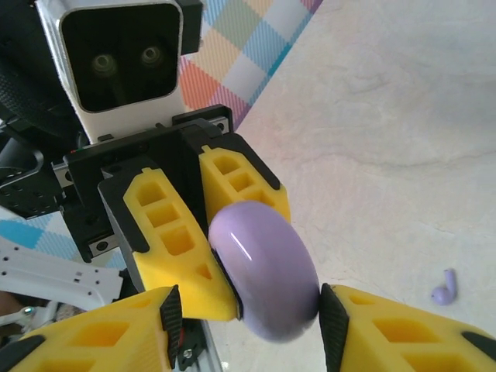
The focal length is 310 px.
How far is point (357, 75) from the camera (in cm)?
47.8
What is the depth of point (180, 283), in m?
0.100
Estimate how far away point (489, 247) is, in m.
0.259
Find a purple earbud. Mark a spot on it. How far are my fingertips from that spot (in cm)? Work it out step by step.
Where the fingertips would meet: pixel (249, 301), depth ≈ 9.3 cm
Purple earbud: pixel (443, 294), depth ≈ 26.1 cm
Forward = object depth − fingertip depth = 26.1 − 9.3 = 16.8 cm
Right of the fingertips ≈ 17.1 cm
Down from the fingertips ≈ 5.8 cm
Straight-line distance = √(forward² + right² + down²) = √(16.8² + 17.1² + 5.8²) = 24.7 cm
